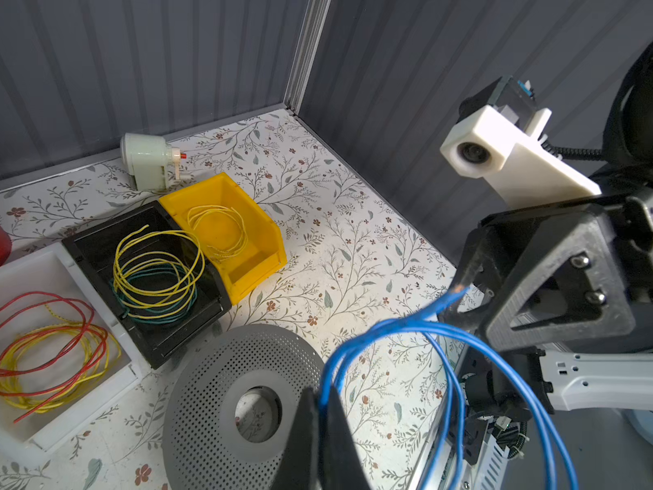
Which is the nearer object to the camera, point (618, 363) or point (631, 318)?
point (631, 318)

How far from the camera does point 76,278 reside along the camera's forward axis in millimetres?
310

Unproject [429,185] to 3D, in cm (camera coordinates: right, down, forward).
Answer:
(26.1, -13.9, 70.7)

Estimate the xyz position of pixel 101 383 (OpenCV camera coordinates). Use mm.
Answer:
(-250, 143, 296)

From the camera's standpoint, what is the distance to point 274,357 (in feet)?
1.180

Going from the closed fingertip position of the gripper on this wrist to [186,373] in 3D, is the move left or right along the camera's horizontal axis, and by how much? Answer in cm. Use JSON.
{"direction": "left", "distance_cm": 15.9}

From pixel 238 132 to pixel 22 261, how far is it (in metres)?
0.472

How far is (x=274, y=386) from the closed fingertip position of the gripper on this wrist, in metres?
0.278

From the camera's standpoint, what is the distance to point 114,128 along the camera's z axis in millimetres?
507

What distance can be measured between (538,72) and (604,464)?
2.250 feet

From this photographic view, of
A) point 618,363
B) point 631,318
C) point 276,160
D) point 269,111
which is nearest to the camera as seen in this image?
point 631,318

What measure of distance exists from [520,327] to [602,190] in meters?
0.095

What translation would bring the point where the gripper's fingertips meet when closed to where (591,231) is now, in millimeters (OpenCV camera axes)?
(144, -58, 55)

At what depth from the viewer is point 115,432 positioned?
31.2cm

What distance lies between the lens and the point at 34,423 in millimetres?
273

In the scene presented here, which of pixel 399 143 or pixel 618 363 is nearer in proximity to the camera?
pixel 618 363

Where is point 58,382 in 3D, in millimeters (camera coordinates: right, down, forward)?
(-315, 151, 311)

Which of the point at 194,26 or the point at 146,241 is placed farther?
the point at 194,26

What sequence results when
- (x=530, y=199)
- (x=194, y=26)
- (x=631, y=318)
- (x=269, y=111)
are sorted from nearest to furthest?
(x=631, y=318) → (x=530, y=199) → (x=194, y=26) → (x=269, y=111)

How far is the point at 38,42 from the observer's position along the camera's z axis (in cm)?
35.8

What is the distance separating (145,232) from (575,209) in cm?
46.5

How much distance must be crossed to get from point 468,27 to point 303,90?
439 mm

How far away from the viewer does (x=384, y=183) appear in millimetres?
787

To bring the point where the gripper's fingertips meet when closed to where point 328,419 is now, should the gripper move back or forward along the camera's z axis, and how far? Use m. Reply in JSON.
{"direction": "back", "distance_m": 0.018}

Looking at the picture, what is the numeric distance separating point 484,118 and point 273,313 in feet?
1.277

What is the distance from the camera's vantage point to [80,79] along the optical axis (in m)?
0.420

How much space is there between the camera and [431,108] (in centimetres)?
62.4
